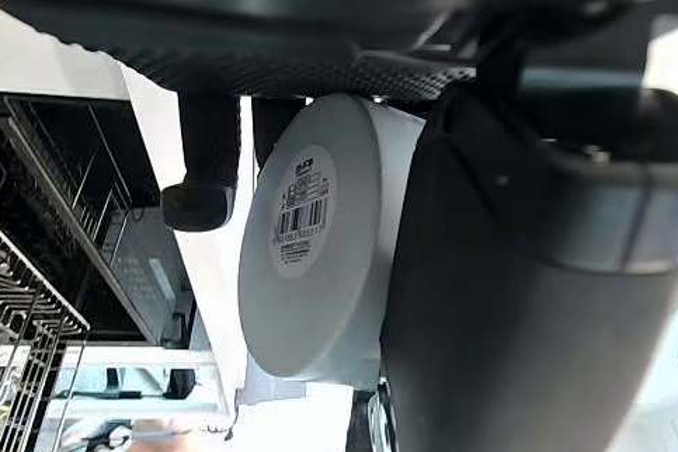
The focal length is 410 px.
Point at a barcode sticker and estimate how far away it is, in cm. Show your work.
Pixel: (305, 201)
Edge pixels: (288, 277), (318, 146)
Apparent span = sqrt((318 - 288)^2 + (277 - 146)^2) = 134 px
True span: about 3.1 cm
Distance from the camera = focal length * true span / apparent span = 410 * 3.1 / 134 = 9.5 cm
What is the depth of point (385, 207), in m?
0.07
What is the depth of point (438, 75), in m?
0.08
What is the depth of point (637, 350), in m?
0.05
